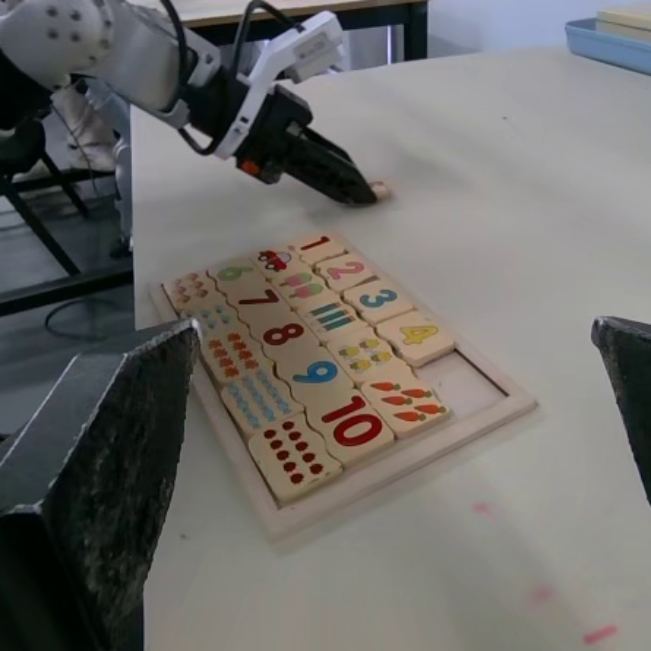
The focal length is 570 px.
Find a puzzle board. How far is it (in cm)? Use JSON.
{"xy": [334, 385], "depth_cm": 26.3}
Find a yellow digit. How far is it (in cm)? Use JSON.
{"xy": [416, 334], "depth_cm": 28.6}
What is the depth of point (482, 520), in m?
0.21
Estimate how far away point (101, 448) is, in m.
0.06
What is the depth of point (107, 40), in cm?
33.6
